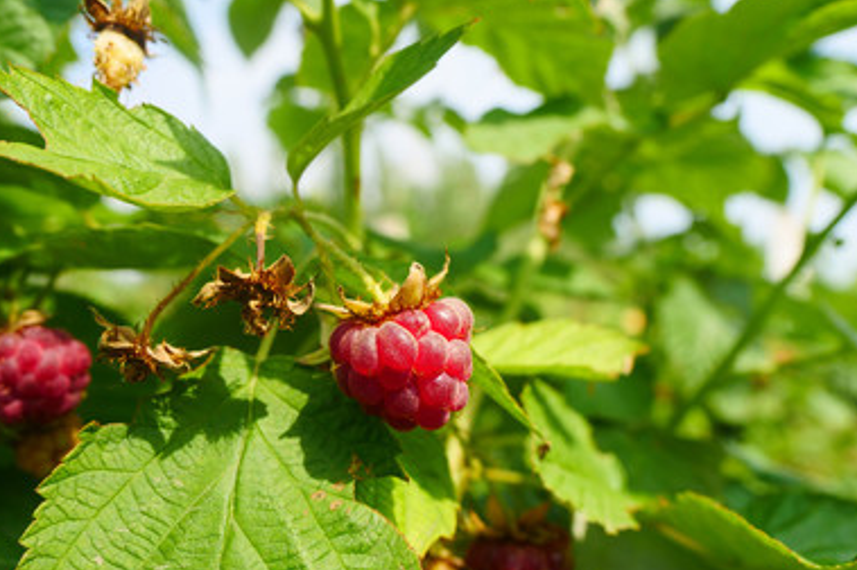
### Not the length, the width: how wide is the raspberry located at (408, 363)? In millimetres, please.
Something like 19mm.

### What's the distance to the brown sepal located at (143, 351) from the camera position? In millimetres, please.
That's 142mm.

